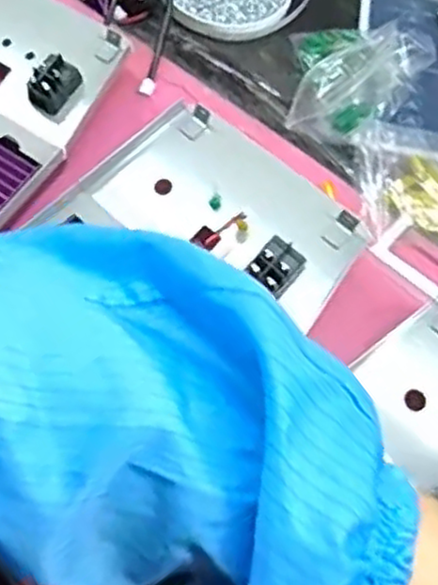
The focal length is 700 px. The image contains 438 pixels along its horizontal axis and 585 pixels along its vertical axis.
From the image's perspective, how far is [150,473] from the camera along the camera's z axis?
9.04 inches

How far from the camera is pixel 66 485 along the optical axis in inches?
8.75

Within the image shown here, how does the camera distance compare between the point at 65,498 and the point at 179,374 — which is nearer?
the point at 65,498

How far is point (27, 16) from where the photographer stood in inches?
17.28

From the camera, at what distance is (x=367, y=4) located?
529 millimetres

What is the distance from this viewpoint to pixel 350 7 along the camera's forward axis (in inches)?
20.85

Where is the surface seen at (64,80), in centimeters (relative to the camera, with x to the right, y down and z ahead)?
(-9.5, -13.0, 41.4)

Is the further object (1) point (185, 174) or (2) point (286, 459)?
(1) point (185, 174)

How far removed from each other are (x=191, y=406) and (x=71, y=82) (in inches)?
10.24

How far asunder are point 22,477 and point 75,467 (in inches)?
0.64

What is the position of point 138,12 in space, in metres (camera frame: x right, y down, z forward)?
(-0.057, -0.202, 0.484)

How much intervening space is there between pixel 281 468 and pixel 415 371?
18.3cm

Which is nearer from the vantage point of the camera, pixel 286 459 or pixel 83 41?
pixel 286 459

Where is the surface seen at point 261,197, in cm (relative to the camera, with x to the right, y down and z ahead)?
(2.4, -5.6, 41.2)

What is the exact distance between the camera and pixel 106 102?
0.448 m

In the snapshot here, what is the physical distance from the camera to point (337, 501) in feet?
0.732

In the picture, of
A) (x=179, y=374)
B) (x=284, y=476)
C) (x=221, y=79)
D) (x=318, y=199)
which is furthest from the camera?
(x=221, y=79)

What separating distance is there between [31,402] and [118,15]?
34.8 centimetres

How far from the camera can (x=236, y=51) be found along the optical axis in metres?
0.497

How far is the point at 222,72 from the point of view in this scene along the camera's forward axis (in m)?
0.483

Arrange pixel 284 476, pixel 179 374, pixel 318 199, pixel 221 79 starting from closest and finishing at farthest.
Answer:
pixel 284 476 → pixel 179 374 → pixel 318 199 → pixel 221 79

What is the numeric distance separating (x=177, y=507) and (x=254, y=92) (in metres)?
0.320
